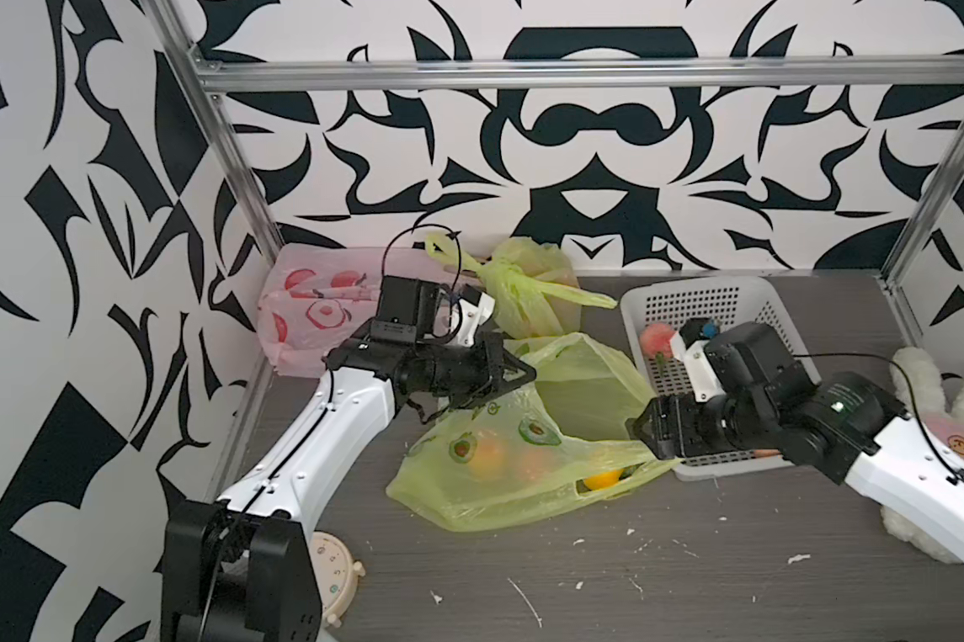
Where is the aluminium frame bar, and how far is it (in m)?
(498, 74), 0.959 m
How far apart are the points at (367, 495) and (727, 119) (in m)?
0.804
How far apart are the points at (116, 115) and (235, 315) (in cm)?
37.2
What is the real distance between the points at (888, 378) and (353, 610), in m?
0.853
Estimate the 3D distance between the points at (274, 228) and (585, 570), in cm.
82.5
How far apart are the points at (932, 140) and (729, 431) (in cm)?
74.3
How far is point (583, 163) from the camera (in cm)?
109.2
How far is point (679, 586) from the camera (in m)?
0.865
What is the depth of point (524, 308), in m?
1.016
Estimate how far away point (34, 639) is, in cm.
66.7
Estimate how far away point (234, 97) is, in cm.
99.7
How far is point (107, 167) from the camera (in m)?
0.790
